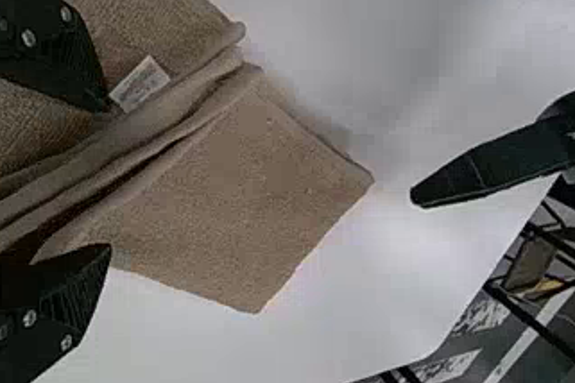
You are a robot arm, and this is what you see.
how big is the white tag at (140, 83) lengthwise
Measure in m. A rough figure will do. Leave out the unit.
0.04
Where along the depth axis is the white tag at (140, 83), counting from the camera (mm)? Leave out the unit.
237
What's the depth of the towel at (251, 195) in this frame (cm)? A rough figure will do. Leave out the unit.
31
